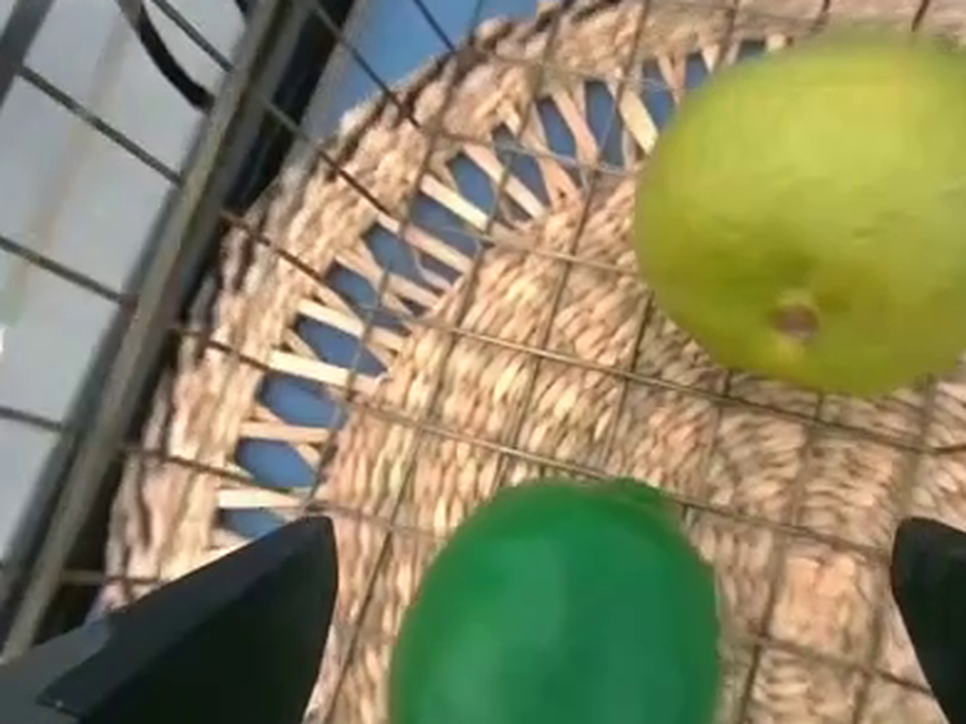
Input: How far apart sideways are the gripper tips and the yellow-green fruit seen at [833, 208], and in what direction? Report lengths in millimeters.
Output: 45 millimeters to the right
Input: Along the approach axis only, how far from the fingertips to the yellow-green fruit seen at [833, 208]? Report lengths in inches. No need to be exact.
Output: approx. 2 inches
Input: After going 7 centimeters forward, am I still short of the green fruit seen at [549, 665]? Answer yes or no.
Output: no
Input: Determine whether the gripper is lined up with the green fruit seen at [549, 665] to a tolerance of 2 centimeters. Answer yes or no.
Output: no
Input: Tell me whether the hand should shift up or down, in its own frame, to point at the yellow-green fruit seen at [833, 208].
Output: up
